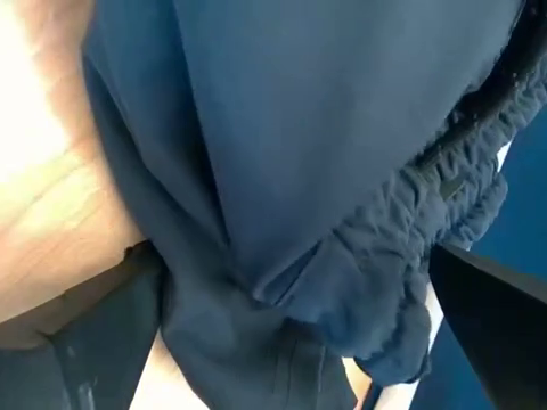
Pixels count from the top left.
Q1. Quick sanity check: the point at (1, 116) more than 30 mm out from the camera?
A1. Yes.

Q2. How far off is the point at (145, 122) from whoever took this picture?
A2. 78 mm.

Q3. What's the depth of the point at (101, 322) in this frame?
A3. 70 mm, roughly.

Q4. Check whether the distance from the camera to the point at (37, 216) is below 170 mm.
A4. Yes.

Q5. How far would I have to move to get from the point at (1, 116) to the point at (37, 216) in a straight line?
A5. Around 23 mm, point to point.

Q6. How far off is the point at (78, 63) from the point at (463, 283)?
A6. roughly 106 mm

